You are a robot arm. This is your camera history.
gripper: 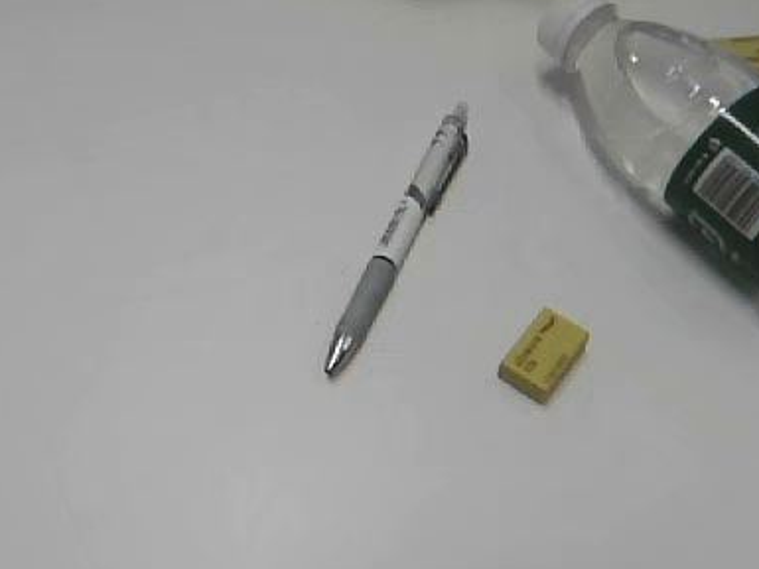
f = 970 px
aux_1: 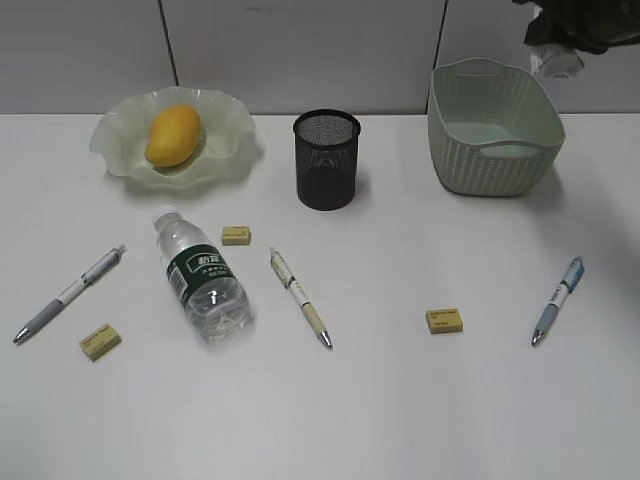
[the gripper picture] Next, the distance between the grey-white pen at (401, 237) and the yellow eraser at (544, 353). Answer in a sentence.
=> That's roughly 7.8cm.
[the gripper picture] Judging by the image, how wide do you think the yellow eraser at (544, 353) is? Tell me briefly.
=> 2.3cm
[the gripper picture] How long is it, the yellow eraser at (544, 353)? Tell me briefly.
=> Best guess, 3.5cm.
